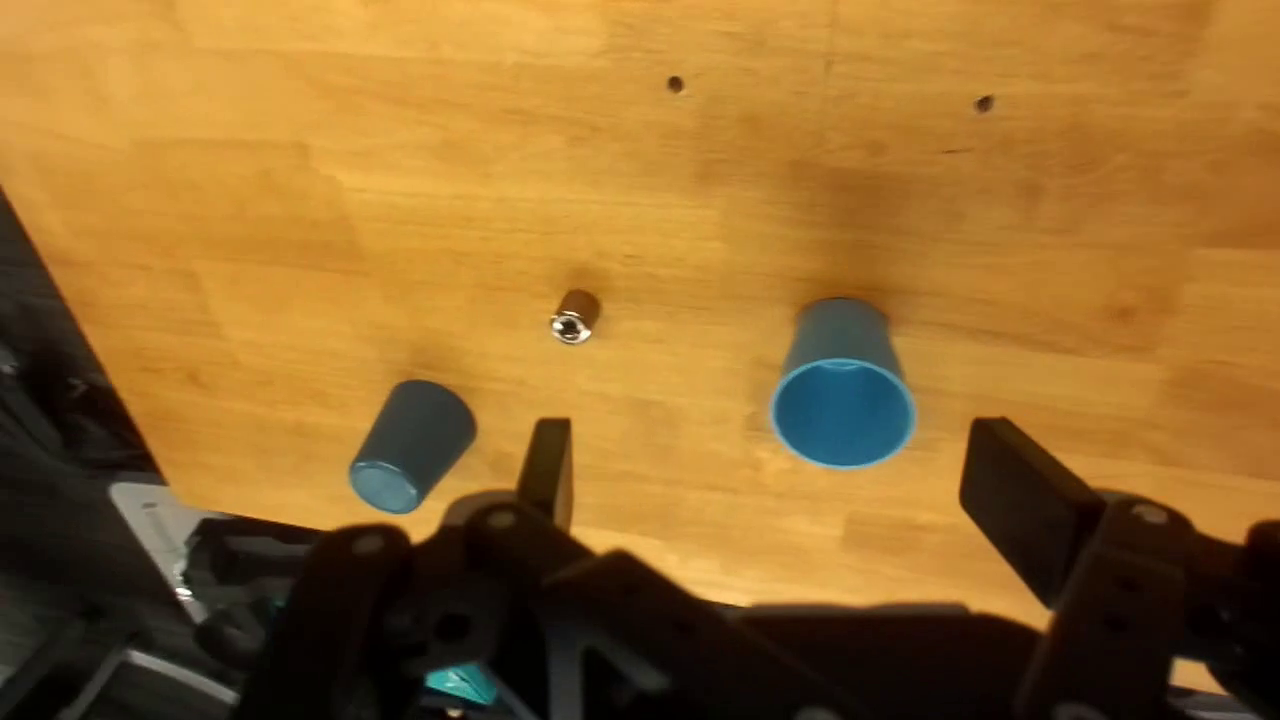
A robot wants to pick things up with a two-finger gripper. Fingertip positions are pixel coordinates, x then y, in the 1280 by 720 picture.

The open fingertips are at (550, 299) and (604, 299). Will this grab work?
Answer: Yes

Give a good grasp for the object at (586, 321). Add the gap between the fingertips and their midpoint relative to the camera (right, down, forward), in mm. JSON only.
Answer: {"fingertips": [[548, 293], [610, 330]], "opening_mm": 48, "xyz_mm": [-42, -35, 499]}

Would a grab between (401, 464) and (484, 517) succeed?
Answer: No

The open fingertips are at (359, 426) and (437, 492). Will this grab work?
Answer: Yes

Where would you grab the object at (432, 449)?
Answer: [[361, 421], [454, 482]]

